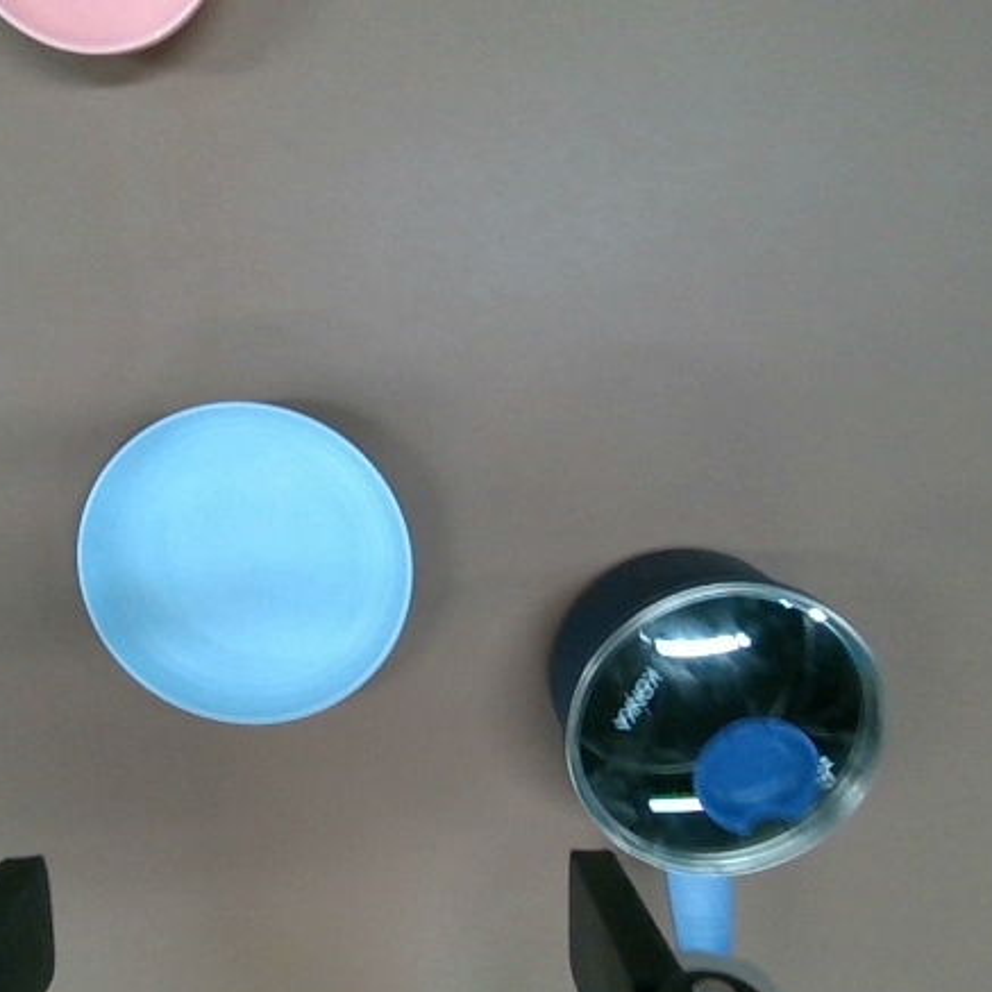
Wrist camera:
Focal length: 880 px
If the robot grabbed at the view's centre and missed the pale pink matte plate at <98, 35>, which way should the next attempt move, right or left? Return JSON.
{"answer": "left"}
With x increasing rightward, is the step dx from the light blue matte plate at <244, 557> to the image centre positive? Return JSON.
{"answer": "yes"}
